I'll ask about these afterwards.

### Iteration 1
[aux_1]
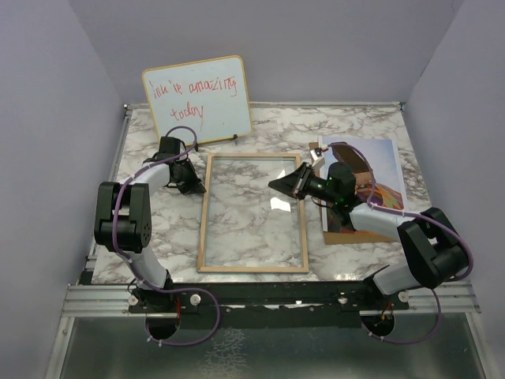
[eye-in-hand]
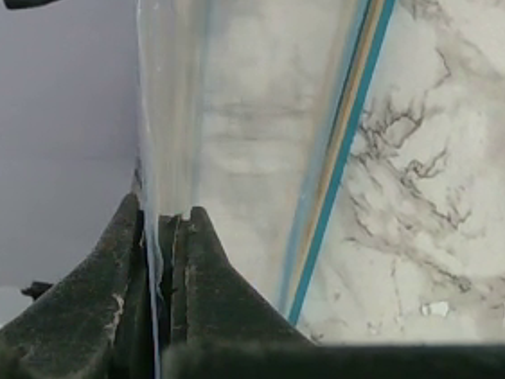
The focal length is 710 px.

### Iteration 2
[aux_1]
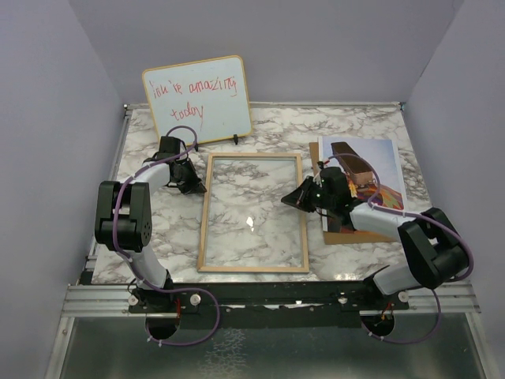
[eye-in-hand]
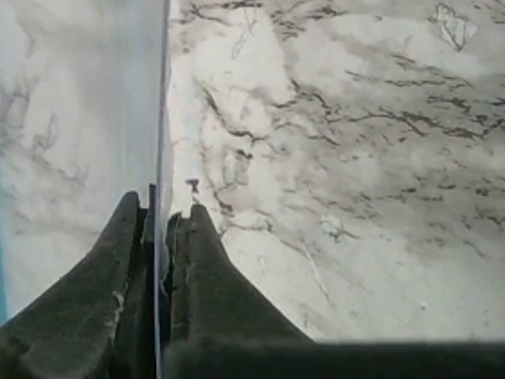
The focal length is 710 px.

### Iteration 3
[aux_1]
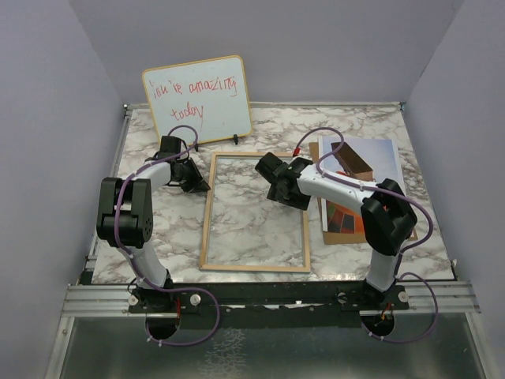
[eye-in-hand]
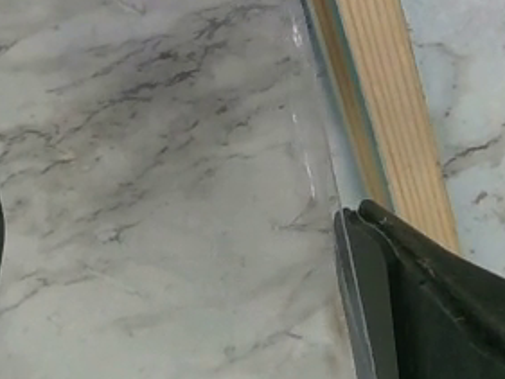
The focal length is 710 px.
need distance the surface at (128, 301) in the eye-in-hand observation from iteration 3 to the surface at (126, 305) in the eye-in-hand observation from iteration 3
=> Approx. 0.2 centimeters.
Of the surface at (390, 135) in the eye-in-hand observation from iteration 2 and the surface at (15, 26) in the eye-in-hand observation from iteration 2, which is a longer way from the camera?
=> The surface at (15, 26) in the eye-in-hand observation from iteration 2.
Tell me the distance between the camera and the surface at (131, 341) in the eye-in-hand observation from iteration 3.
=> Approx. 22.4 centimeters.
